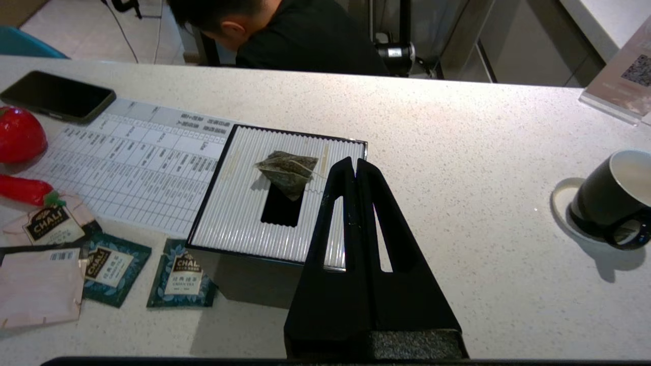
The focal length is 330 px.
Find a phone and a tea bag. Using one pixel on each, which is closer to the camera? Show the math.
Phone: pixel (56, 97), depth ≈ 53.7 cm
Tea bag: pixel (285, 170), depth ≈ 28.6 cm
Depths: 28.6 < 53.7
Closer: tea bag
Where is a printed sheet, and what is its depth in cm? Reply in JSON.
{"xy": [147, 168], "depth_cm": 48.4}
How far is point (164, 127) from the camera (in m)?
0.528
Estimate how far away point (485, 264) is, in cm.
42.0
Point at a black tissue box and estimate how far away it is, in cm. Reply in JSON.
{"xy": [255, 224], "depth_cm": 27.1}
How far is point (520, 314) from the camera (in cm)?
38.6
